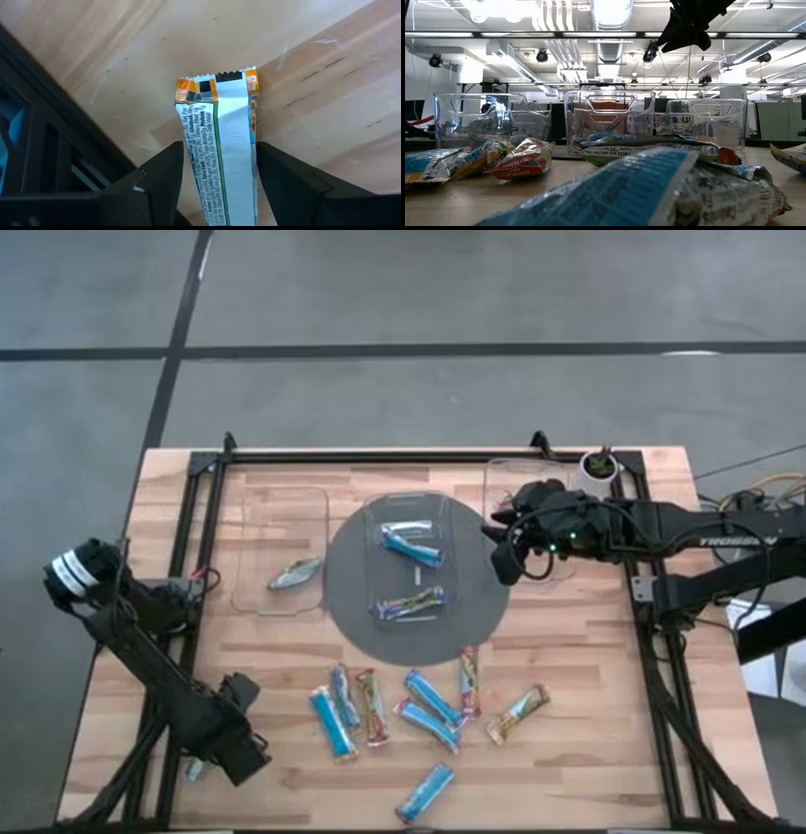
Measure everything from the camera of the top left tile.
Operator: Need the left-right offset of the orange-ended bar @ x=219, y=150 wrt the fingertips. Use a full sentence.
Robot: The left-right offset of the orange-ended bar @ x=219, y=150 with respect to the end effector is 0.2 cm to the left.
